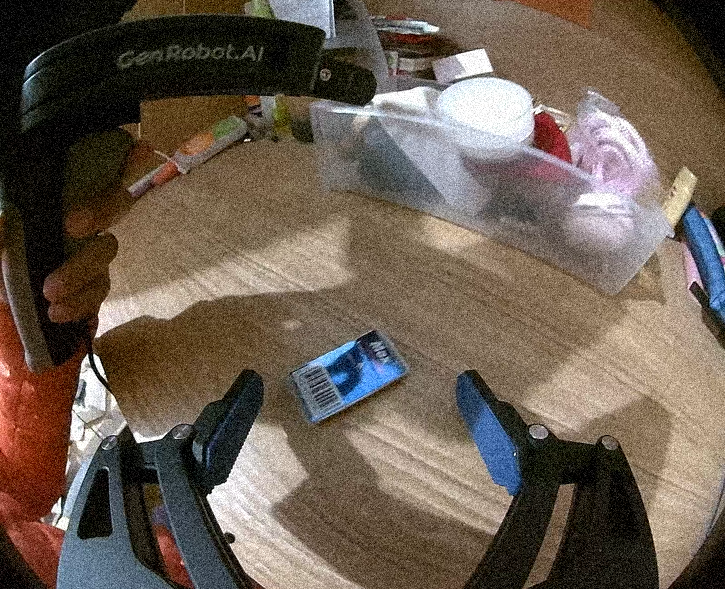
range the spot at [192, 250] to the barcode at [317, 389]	156 millimetres
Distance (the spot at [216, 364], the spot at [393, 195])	165 millimetres
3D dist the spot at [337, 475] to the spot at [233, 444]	48 millimetres
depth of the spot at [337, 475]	101 millimetres
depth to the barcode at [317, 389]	117 millimetres
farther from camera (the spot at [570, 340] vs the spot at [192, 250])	the spot at [192, 250]
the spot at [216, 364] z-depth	134 millimetres
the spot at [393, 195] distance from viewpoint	197 millimetres
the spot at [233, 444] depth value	77 millimetres
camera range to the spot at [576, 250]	141 millimetres
